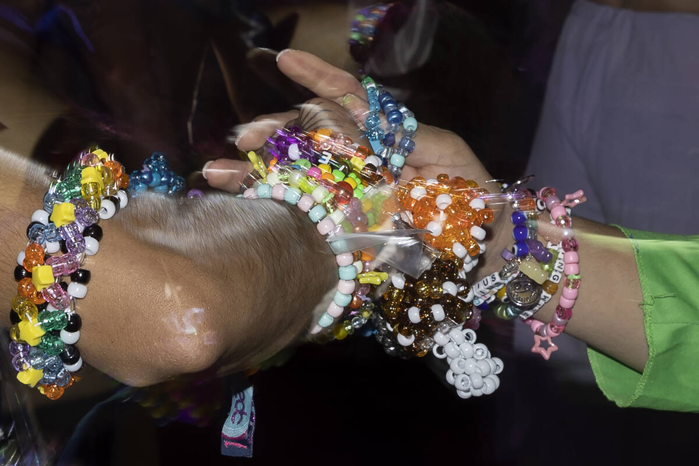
Please report the distance between the lens and the pink beaded bracelet near 567,271. 0.307 m
Please report the distance between the lens and the beaded bracelet near 45,270. 0.215 m
Please report the distance between the lens and pixel 269,132. 0.291 m
Please report the distance between the lens and pixel 523,63. 0.315 m
